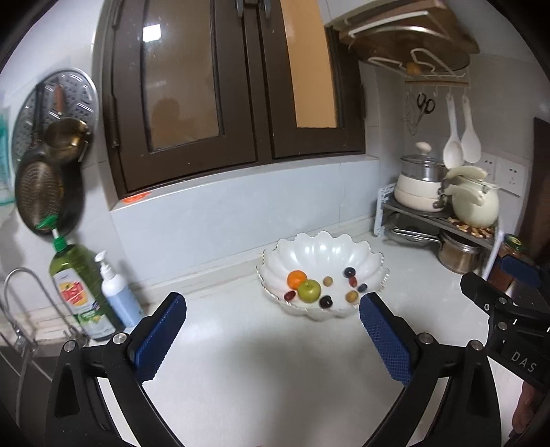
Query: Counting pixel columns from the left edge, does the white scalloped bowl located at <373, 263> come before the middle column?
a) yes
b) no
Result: b
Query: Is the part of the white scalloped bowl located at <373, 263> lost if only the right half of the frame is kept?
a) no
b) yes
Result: a
